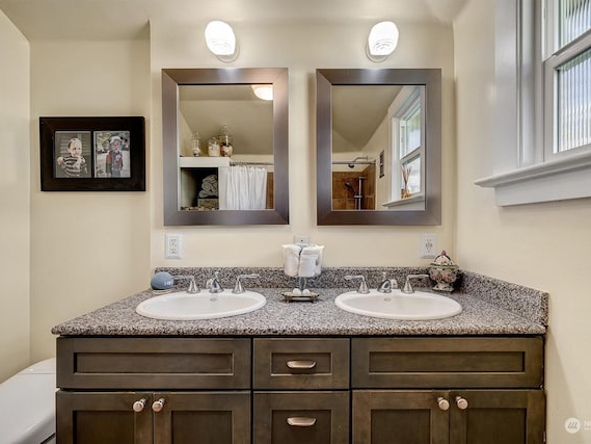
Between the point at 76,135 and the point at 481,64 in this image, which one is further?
the point at 76,135

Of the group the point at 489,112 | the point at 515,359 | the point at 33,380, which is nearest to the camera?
the point at 515,359

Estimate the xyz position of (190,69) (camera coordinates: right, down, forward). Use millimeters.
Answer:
(-516, -755, 1465)

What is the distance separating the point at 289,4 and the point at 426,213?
1206 millimetres

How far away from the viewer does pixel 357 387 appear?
890 mm

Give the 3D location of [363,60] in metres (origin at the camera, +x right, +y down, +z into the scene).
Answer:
(0.34, -0.81, 1.44)

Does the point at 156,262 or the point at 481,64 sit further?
the point at 156,262

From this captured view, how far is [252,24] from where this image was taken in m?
1.46

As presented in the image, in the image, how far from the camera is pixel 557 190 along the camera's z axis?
30.6 inches

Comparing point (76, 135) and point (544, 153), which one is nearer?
point (544, 153)

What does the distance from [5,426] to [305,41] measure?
2010 millimetres

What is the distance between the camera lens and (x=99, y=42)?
62.1 inches

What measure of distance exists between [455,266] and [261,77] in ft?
4.25

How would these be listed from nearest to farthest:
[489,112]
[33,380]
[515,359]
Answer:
[515,359], [489,112], [33,380]

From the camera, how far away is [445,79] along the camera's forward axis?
1.42 m

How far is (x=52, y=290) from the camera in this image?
160 centimetres

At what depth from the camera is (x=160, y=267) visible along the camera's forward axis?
58.3 inches

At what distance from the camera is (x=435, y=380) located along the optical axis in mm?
877

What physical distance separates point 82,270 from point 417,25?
2.14 metres

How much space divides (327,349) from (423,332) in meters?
0.30

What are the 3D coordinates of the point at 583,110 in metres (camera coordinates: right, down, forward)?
(0.86, -0.33, 0.83)

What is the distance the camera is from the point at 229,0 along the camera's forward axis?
4.49ft

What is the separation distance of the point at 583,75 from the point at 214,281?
1.52 metres
